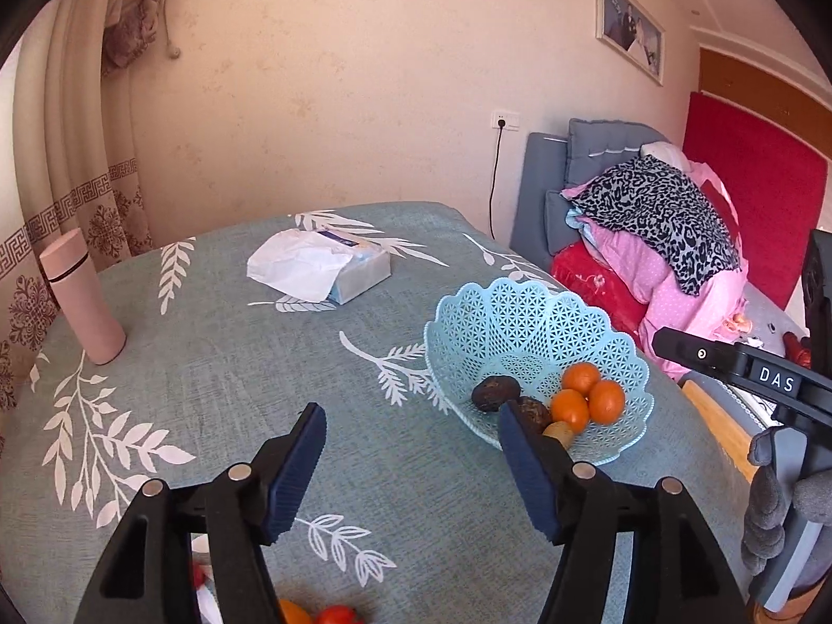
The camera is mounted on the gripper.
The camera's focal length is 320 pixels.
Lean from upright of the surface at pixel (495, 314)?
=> 43 deg
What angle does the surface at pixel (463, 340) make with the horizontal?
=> 41 deg
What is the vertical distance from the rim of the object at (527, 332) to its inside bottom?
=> 0.050 metres
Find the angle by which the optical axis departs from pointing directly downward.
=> 52 deg
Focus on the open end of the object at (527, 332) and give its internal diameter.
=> 0.203 metres
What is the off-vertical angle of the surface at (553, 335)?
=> 49 deg
